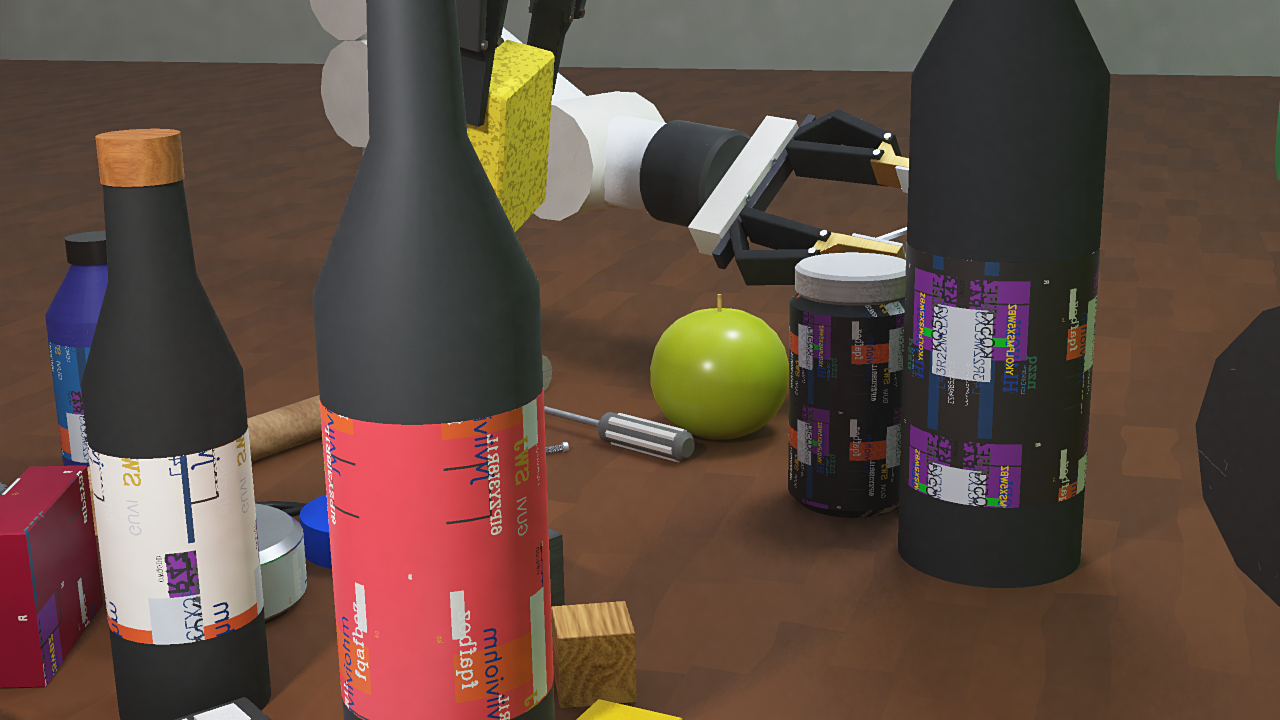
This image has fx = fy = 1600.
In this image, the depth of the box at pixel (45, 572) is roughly 66.9 cm.
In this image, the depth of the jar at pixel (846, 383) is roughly 81.0 cm.
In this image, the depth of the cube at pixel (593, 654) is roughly 63.7 cm.
